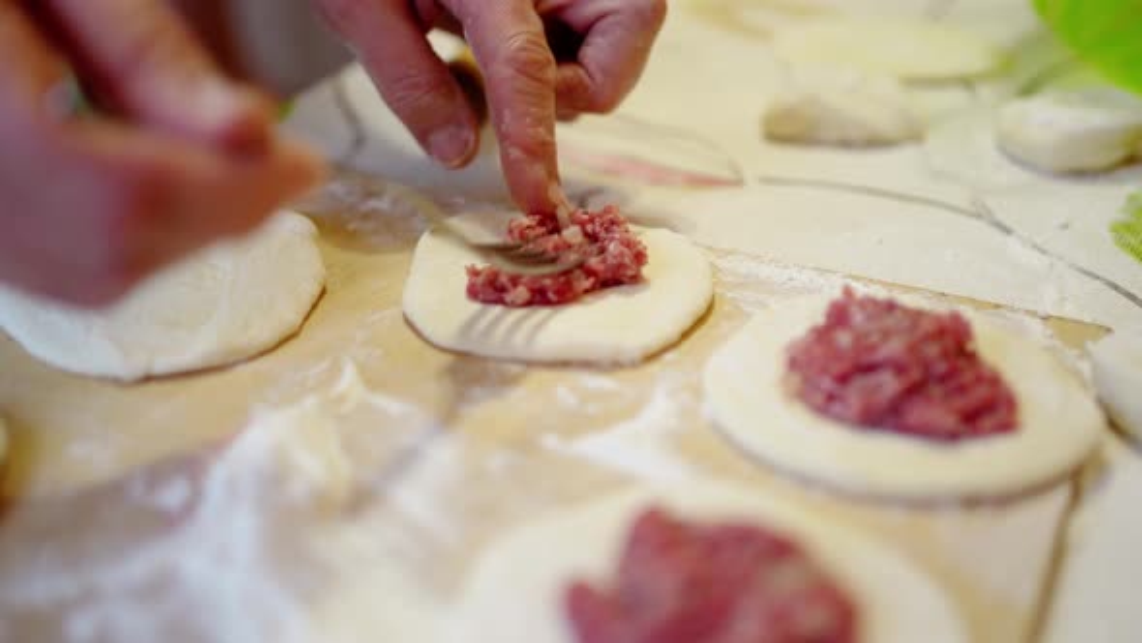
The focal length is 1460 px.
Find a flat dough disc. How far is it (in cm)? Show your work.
Pixel: (891, 452)
Opposite edges: (709, 398), (1096, 444)
Size in pixels = √((1096 − 709)² + (444 − 398)²) = 390 px
True size ≈ 10.5 cm
Depth = focal length × true size / size in pixels = 1460 × 10.5 / 390 = 39.3 cm
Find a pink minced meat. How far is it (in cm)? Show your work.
Pixel: (901, 372)
Opposite edges: (794, 343), (1015, 403)
Size in pixels = √((1015 − 794)² + (403 − 343)²) = 229 px
True size ≈ 6.3 cm
Depth = focal length × true size / size in pixels = 1460 × 6.3 / 229 = 40.2 cm
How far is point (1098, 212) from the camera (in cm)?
53.1
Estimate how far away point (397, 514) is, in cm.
38.2
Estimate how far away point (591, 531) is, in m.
0.367
